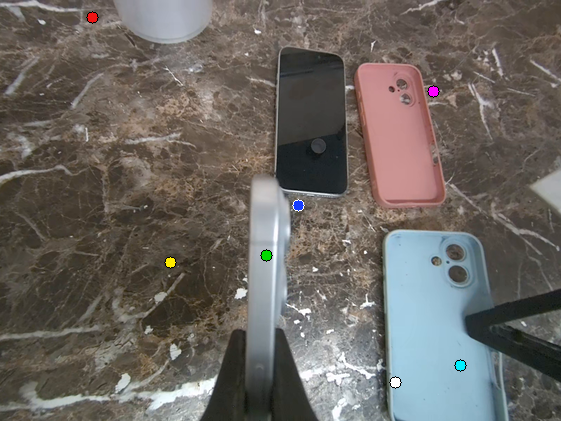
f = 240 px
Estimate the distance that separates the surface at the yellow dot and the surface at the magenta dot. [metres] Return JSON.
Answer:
{"answer_m": 0.335}
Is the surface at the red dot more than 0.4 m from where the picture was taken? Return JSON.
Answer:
{"answer": false}
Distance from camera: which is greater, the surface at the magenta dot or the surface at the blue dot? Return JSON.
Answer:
{"answer": "surface at the magenta dot"}
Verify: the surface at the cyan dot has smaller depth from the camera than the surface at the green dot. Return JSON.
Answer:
{"answer": false}
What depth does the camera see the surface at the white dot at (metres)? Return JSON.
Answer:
{"answer_m": 0.208}
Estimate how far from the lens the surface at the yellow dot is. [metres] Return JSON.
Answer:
{"answer_m": 0.183}
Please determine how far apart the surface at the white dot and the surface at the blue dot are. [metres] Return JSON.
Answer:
{"answer_m": 0.161}
